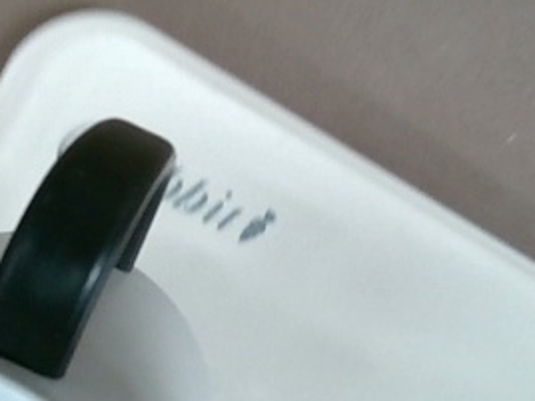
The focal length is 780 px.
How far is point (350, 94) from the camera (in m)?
0.298
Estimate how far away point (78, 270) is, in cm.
11.2
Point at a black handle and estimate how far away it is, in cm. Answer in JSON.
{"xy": [90, 214], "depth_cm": 11.5}
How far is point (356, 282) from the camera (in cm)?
32.4
